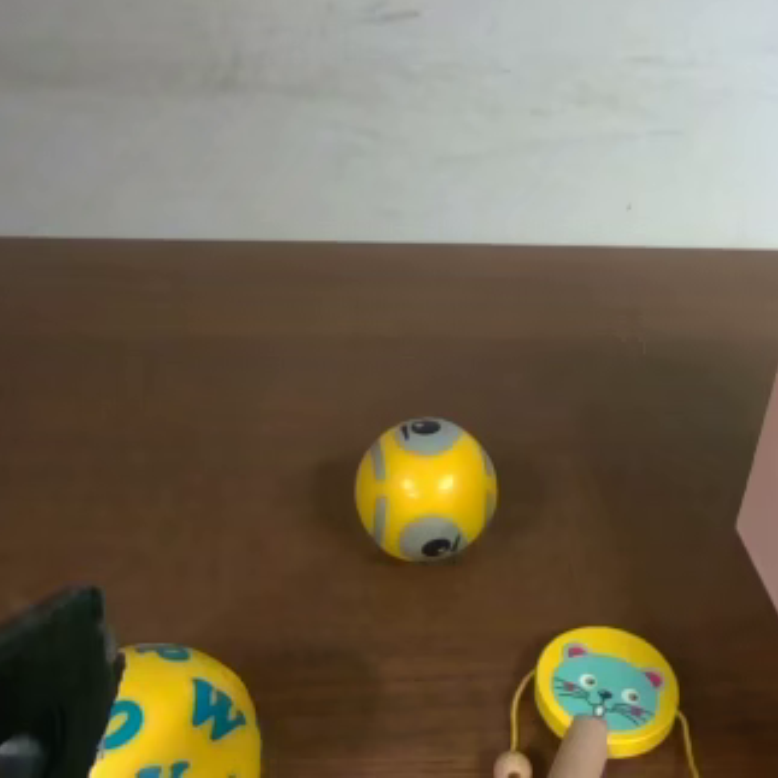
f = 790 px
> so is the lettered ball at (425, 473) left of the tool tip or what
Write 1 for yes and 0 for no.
1
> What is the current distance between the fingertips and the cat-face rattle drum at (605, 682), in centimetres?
20.0 centimetres
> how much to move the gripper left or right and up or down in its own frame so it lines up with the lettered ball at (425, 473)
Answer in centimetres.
left 2.6 centimetres and down 10.6 centimetres
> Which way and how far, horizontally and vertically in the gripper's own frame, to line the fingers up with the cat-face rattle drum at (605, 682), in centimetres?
right 4.0 centimetres and down 15.4 centimetres
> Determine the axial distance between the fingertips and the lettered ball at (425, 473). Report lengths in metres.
0.182 metres
